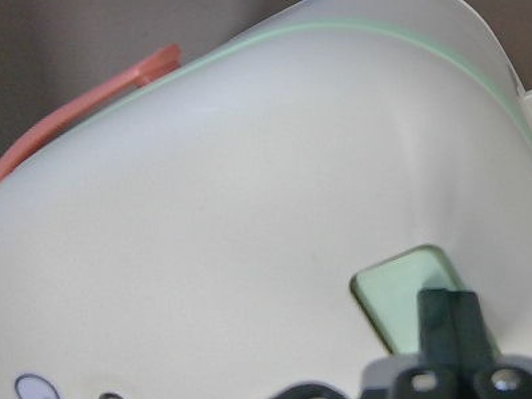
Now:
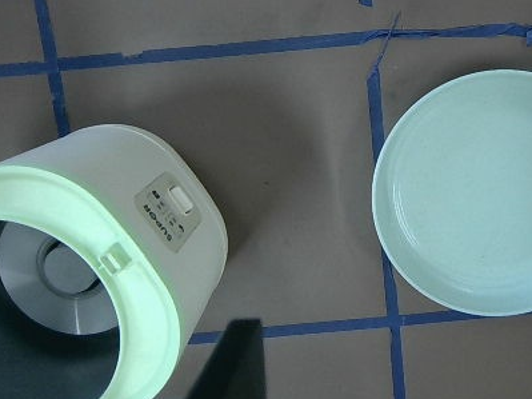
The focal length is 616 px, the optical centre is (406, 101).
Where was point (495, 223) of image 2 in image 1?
out of view
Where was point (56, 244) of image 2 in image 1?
hidden
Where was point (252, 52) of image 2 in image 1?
out of view
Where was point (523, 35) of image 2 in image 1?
out of view
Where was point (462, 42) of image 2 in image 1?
out of view
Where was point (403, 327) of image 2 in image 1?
out of view
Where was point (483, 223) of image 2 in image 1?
out of view
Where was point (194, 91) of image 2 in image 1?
out of view
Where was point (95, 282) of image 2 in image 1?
hidden
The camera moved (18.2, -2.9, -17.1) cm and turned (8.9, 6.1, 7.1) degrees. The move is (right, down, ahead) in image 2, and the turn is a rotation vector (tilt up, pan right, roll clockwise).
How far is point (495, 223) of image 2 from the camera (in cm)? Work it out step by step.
Match in image 1: out of view, so can't triangulate
Estimated depth ≈ 50.2 cm
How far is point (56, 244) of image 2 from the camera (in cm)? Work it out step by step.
Match in image 1: hidden, so can't triangulate
Estimated depth ≈ 44.0 cm
